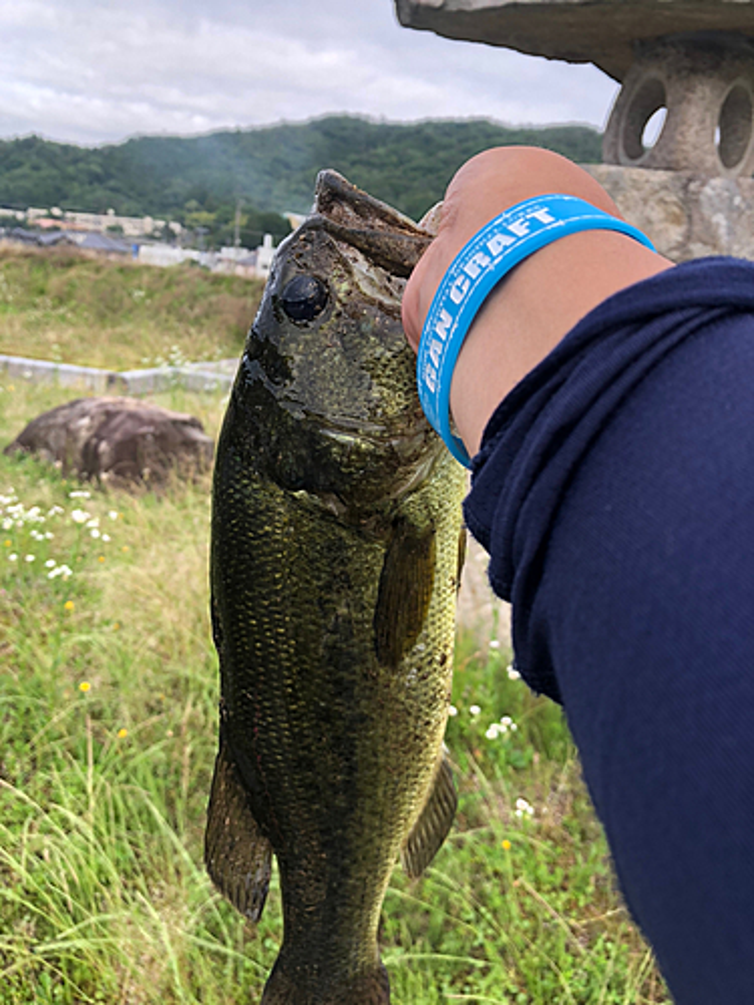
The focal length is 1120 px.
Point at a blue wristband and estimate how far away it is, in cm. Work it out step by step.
Pixel: (483, 282)
Opposite edges: (419, 396), (561, 195)
Size in pixels = sqrt((561 - 419)^2 + (396 - 195)^2) = 246 px
Real size: about 5.5 cm
Depth = focal length * real size / size in pixels = 1120 * 5.5 / 246 = 25.0 cm
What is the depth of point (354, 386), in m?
0.362
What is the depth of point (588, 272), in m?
0.234
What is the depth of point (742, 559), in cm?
19.4
